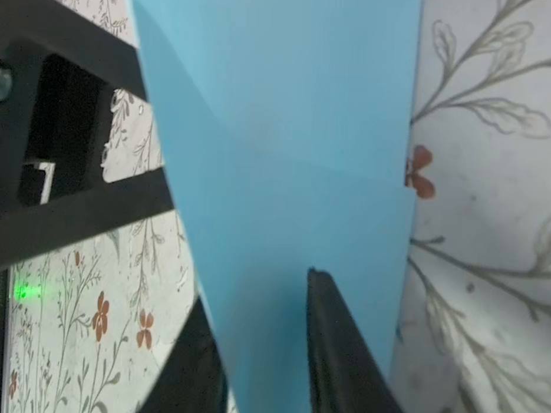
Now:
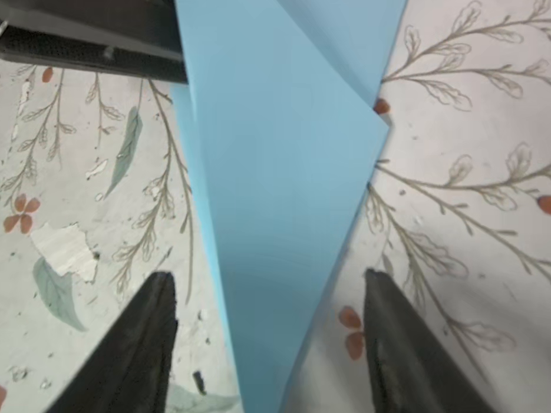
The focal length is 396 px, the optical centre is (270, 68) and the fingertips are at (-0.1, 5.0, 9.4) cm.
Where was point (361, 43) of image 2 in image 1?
[372, 86]
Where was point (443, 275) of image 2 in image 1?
out of view
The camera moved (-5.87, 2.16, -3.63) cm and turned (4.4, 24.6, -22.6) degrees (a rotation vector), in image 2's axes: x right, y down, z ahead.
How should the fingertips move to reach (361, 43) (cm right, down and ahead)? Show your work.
Same point in image 1: (372, 86)
Lens distortion: small
Corrected for the turn = (372, 86) rotated by (-4.4, -24.6, 22.6) degrees = (183, 120)
Shift in x = 183 - 361 = -178 px
Pixels from centre = 183 - 270 = -87 px
Depth = (focal length * move right - pixels from centre * move ahead) / shift = (396 * (-5.87) - (-87) * (-3.63)) / (-178) = (-2324.52 - 315.81) / (-178) = -2640.33 / (-178) = 14.8 cm
Right of the camera = (x - centre x) * depth / focal length = (361 - 270) * 14.8 / 396 = 3.4 cm
Down from the camera = (y - centre y) * depth / focal length = (43 - 68) * 14.8 / 396 = -0.9 cm
Offset = (right, down, depth) - fingertips = (3.4, -0.9, 14.8) - (-0.1, 5.0, 9.4) = (3.5, -5.9, 5.4) cm
Between the fingers? no
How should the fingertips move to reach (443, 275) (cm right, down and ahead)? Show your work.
Same point in image 1: out of view, so can't triangulate
Depth ≈ 11.4 cm
Right of the camera ≈ 5.0 cm
Down from the camera ≈ 5.6 cm
Offset = (right, down, depth) - fingertips = (5.0, 5.6, 11.4) - (-0.1, 5.0, 9.4) = (5.1, 0.6, 2.0) cm
Between the fingers? no
